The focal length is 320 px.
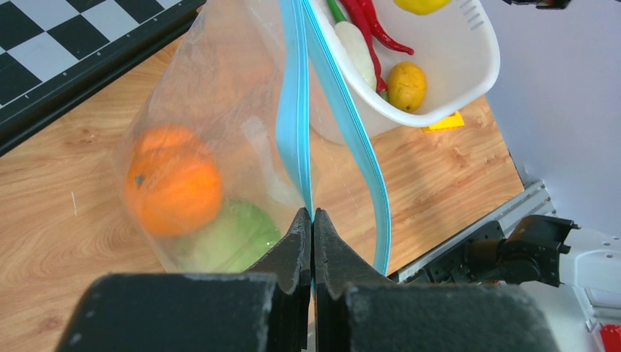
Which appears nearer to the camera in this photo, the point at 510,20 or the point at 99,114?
the point at 99,114

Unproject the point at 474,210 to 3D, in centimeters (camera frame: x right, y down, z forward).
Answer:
(28.1, 5.5, 55.8)

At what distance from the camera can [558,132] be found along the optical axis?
0.634 m

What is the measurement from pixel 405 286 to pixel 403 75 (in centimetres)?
49.7

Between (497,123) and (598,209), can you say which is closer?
(598,209)

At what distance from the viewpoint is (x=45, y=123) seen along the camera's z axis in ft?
0.971

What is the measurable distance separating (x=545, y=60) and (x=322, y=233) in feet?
2.355

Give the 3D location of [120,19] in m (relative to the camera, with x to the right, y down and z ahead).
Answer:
(-0.198, -0.161, 0.317)

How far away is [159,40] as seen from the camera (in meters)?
0.359

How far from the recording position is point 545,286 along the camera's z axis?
60.7cm

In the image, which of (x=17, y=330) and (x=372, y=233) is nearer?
(x=17, y=330)

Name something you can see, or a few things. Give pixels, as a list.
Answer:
- green cabbage (234, 238)

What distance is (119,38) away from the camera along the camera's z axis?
12.28 inches

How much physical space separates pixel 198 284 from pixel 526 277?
1.615ft

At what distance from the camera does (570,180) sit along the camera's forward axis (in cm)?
64.4

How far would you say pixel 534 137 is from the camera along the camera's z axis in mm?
671

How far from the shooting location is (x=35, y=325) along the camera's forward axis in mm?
263

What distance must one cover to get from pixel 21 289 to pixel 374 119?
1.172 ft
